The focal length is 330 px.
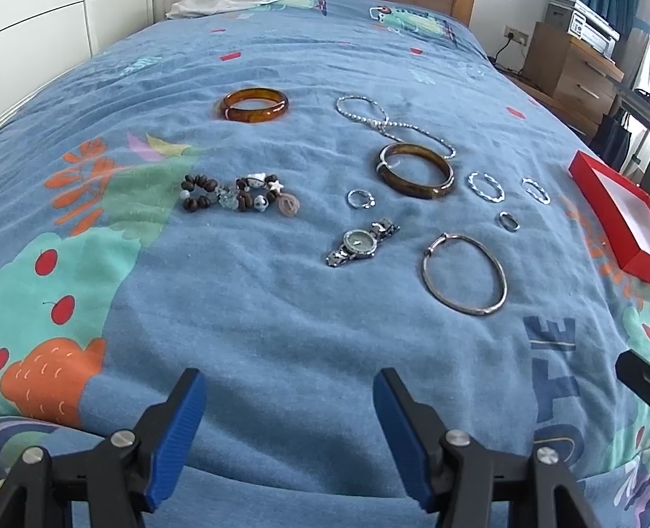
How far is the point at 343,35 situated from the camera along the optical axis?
0.750 m

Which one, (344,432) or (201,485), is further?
(344,432)

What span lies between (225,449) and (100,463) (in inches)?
3.41

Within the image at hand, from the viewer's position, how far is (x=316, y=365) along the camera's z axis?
0.161m

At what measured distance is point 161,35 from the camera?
0.699m

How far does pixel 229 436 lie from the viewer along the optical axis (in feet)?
0.439

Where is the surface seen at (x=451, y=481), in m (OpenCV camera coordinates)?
(0.032, 0.050, 0.062)

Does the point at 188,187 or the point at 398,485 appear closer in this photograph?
the point at 398,485

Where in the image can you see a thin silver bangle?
[464,273]

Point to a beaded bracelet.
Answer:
[239, 192]

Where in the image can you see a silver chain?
(389, 122)

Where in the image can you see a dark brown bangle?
(416, 172)

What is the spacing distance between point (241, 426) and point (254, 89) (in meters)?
0.361

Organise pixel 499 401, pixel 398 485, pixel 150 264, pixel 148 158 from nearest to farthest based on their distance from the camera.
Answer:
1. pixel 398 485
2. pixel 499 401
3. pixel 150 264
4. pixel 148 158

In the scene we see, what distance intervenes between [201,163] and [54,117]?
0.343m

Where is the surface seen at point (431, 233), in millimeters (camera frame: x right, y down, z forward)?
(81, -24, 240)

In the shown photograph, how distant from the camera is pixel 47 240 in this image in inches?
7.64

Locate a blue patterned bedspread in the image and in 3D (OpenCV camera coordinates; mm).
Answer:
(274,312), at (-28, 27, 179)

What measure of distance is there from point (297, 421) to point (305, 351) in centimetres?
3.7

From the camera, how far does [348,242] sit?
225mm

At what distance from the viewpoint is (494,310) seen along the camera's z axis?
0.201 meters

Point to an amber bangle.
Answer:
[256, 105]

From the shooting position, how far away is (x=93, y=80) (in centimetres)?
43.5
